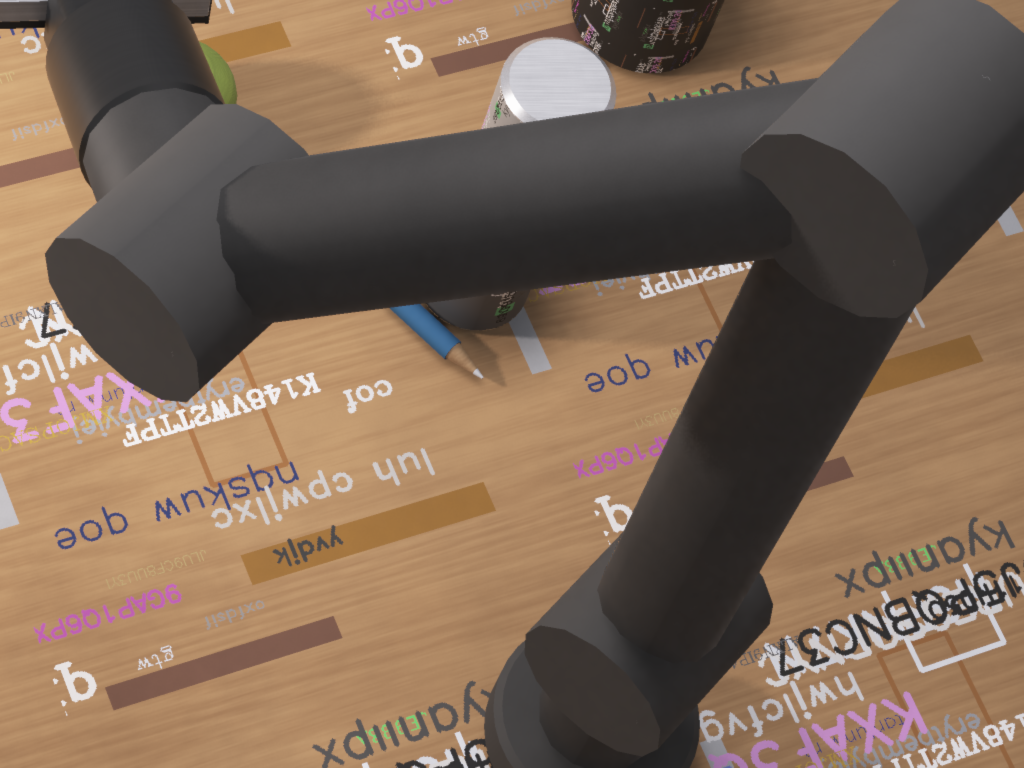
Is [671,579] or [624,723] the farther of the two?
[624,723]

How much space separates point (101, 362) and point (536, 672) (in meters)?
0.335

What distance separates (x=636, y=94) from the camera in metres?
1.894

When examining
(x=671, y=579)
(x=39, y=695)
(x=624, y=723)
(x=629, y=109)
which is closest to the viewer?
(x=629, y=109)

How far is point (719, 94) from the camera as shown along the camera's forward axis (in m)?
1.195

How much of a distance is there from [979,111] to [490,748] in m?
0.630

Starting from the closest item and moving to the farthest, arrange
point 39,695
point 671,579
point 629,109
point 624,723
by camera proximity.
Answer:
point 629,109, point 671,579, point 624,723, point 39,695

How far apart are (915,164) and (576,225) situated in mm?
142

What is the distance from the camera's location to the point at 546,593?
172.8cm

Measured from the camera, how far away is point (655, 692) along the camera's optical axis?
151.0 cm

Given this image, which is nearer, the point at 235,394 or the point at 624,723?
the point at 624,723

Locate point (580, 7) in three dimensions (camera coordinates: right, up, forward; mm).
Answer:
(41, 228, 1887)

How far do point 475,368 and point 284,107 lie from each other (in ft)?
0.665

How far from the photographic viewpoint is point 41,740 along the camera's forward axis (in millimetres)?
1633

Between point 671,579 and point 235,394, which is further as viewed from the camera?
point 235,394

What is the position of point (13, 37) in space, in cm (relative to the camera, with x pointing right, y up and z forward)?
(-29.2, 20.3, 182.6)

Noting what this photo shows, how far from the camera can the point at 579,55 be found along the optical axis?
1749mm

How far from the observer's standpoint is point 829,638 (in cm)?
175.0

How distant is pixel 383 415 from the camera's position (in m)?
1.760

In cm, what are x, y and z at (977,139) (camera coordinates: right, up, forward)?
(17.0, 8.9, 114.0)

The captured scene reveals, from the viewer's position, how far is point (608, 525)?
1755 mm

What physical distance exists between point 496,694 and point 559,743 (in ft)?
0.148

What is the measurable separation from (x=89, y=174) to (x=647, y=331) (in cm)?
55.8
